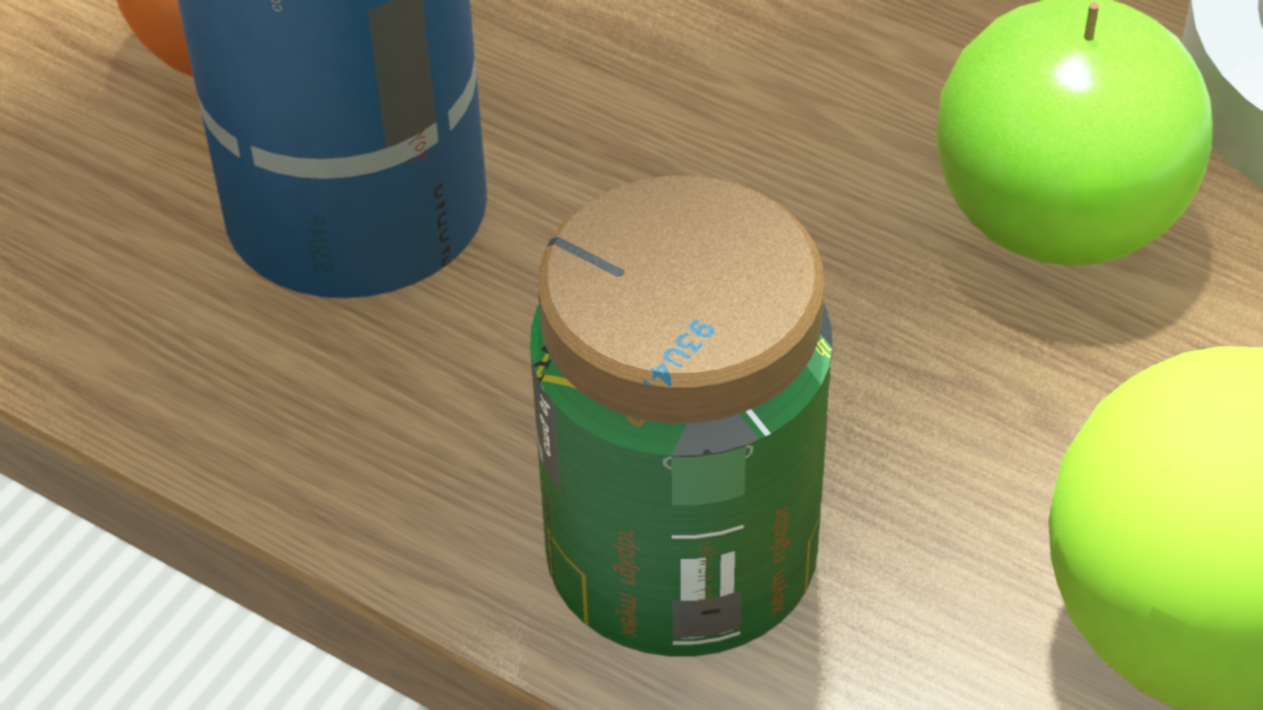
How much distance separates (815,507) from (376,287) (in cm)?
13.9

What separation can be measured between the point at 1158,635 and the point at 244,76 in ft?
0.778

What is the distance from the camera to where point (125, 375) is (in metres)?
0.594

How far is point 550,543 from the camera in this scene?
534mm

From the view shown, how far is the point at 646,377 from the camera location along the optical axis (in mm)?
465

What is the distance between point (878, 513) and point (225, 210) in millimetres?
180

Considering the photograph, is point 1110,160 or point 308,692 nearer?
point 1110,160

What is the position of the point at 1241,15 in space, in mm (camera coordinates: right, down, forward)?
(161, -90, 637)

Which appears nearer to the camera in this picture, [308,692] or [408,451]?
[408,451]

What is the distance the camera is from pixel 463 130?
586mm

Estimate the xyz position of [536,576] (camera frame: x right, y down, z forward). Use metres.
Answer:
(-0.022, 0.051, 0.553)

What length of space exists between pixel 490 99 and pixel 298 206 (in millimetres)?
95

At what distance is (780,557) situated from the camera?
1.694ft

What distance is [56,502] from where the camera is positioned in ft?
1.978

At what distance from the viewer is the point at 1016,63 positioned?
576 mm

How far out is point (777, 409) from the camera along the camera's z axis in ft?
1.576

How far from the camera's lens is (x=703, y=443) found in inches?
18.75

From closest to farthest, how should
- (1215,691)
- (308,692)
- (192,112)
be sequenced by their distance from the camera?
(1215,691) < (192,112) < (308,692)

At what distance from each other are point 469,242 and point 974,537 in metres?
0.150

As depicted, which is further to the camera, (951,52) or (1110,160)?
(951,52)

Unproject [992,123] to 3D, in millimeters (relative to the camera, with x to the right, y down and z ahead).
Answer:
(86, -55, 576)

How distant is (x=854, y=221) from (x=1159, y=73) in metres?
0.091

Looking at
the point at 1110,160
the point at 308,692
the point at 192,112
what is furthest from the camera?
the point at 308,692
